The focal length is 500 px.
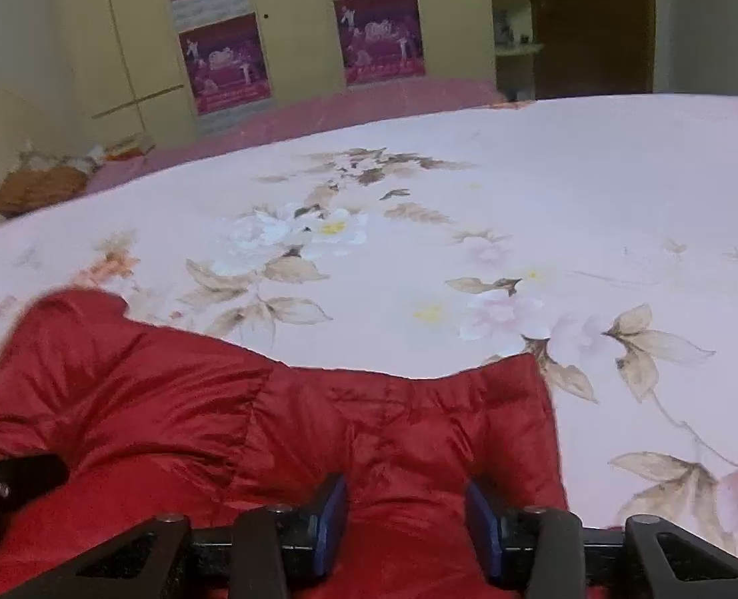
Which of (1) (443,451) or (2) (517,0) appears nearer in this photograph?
(1) (443,451)

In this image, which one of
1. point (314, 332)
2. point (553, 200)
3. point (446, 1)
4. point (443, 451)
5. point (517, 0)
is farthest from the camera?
point (517, 0)

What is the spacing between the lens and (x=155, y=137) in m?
2.30

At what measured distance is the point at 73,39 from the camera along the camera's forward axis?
1929 millimetres

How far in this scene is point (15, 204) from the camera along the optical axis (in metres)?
1.48

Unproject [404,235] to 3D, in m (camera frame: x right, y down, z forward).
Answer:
(0.023, -0.042, 0.326)

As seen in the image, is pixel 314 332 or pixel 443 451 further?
pixel 314 332

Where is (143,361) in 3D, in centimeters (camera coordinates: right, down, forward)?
(-7.3, 1.8, 14.9)

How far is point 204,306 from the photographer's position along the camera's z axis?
0.30 meters

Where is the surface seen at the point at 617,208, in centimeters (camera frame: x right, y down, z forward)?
(17.2, -6.9, 31.8)

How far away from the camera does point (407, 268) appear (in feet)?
0.95

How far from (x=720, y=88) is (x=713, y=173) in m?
2.58

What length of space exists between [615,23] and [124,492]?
3.23 m

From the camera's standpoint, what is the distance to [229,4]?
6.473 feet

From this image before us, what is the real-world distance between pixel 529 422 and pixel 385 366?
0.10m

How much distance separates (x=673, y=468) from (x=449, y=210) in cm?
23.6

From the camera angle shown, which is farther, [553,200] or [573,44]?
[573,44]

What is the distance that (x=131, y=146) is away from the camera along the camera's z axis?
2218 mm

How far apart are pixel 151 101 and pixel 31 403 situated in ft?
8.19

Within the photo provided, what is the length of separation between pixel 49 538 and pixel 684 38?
10.976ft

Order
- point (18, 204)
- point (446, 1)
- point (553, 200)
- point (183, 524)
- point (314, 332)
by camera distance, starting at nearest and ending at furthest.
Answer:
point (183, 524) < point (314, 332) < point (553, 200) < point (18, 204) < point (446, 1)

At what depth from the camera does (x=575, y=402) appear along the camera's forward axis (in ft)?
0.62

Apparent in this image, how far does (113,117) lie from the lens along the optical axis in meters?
2.20
